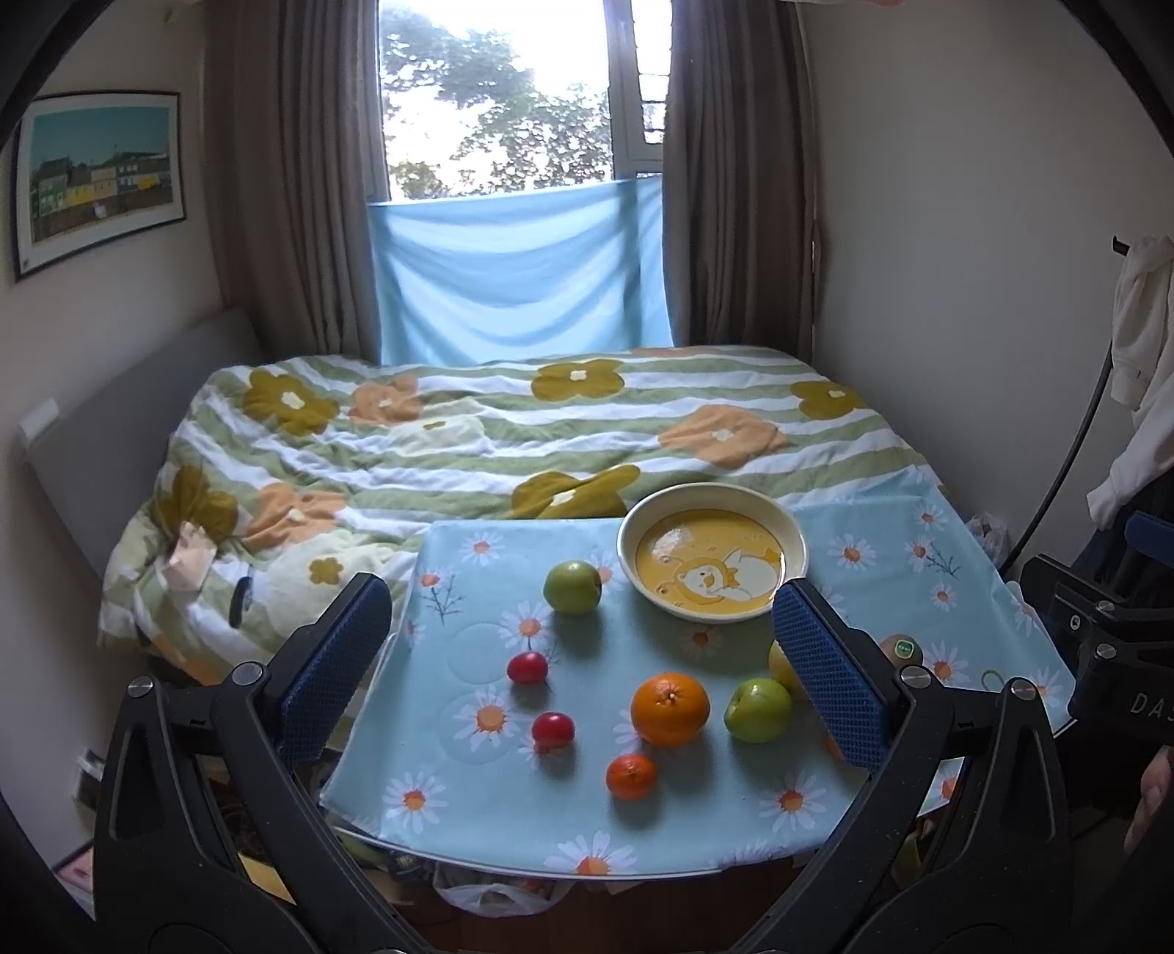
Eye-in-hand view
What does the green apple measure across? No need to be exact. Answer: Around 5 cm
Estimate the true distance between the flowered quilt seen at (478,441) and the cream bowl seen at (714,563). No need to be exact. Answer: Around 74 cm
Which one's further back, the green apple or the mandarin? Answer: The green apple
What's the distance between the green apple seen at (573,585) and the mandarin seen at (632,776)? No need to be exact. Answer: Around 18 cm
